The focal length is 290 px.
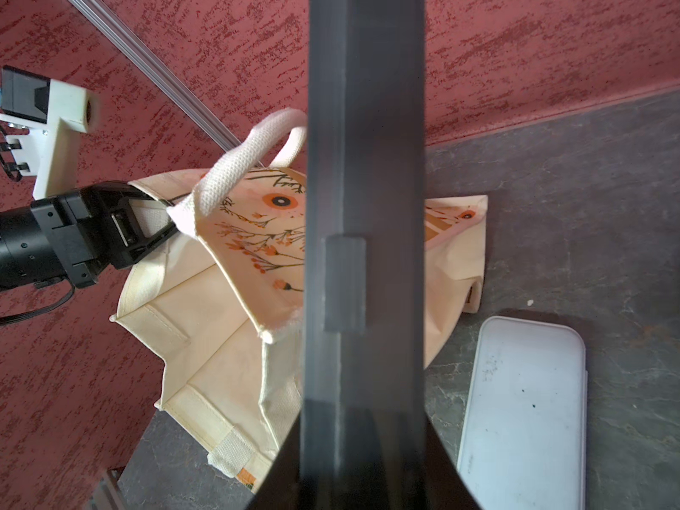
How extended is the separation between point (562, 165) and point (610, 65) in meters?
0.135

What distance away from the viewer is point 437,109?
49.7cm

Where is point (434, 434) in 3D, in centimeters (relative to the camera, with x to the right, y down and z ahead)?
(2.1, 3.7, 6.3)

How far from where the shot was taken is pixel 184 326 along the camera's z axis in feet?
1.056

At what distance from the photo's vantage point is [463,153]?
18.87 inches

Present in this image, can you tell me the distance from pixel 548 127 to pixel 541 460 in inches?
15.97

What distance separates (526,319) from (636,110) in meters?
0.298

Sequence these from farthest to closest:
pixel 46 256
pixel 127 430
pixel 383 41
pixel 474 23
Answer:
1. pixel 127 430
2. pixel 474 23
3. pixel 46 256
4. pixel 383 41

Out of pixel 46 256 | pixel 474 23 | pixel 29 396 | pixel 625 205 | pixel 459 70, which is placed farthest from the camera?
pixel 29 396

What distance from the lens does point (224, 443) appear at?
0.322m

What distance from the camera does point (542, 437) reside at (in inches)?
9.10

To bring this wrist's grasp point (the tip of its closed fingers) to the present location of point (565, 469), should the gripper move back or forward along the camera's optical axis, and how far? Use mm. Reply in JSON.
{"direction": "forward", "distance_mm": 119}

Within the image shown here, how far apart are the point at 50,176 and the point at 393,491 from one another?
1.030ft

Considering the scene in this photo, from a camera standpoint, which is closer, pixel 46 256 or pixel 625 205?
pixel 46 256

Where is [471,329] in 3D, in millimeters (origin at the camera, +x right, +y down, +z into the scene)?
(157, 82, 335)

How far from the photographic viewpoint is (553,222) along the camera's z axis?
0.338 metres

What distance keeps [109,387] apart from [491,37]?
902 millimetres

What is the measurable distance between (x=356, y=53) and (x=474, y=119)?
20.47 inches

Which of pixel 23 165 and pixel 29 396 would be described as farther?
pixel 29 396

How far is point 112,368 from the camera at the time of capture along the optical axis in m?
0.626

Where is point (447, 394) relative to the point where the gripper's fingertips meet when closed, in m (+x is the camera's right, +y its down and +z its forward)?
(0.115, 0.096, 0.219)

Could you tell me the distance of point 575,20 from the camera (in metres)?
0.331

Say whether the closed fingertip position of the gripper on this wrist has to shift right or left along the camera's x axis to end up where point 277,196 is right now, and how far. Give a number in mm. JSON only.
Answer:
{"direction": "left", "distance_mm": 62}

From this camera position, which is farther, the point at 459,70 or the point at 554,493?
the point at 459,70

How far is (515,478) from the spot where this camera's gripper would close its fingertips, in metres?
0.228

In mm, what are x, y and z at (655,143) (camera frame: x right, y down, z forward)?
(368, -121, 311)

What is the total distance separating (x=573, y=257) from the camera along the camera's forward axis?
12.09 inches
